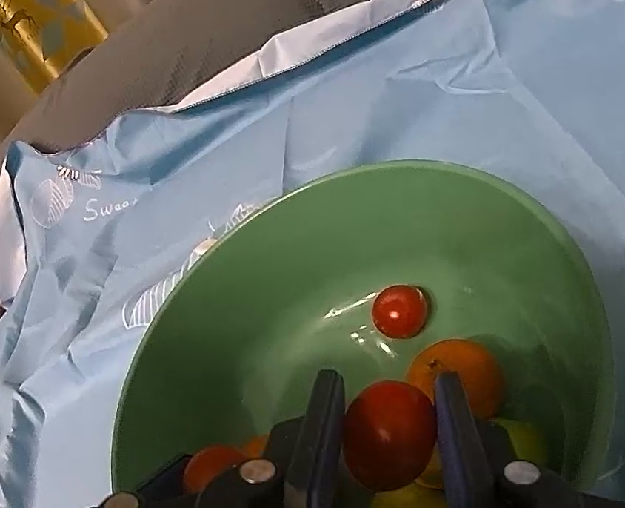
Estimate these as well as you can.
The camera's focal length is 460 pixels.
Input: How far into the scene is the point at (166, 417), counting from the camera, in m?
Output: around 0.211 metres
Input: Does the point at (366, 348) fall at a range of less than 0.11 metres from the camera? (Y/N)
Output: N
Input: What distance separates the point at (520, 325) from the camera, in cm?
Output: around 18.2 centimetres
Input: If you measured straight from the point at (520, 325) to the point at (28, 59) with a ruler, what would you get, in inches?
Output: around 45.6 inches
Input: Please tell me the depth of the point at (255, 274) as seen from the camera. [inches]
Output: around 9.5 inches
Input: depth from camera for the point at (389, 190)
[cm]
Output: around 20.5 centimetres
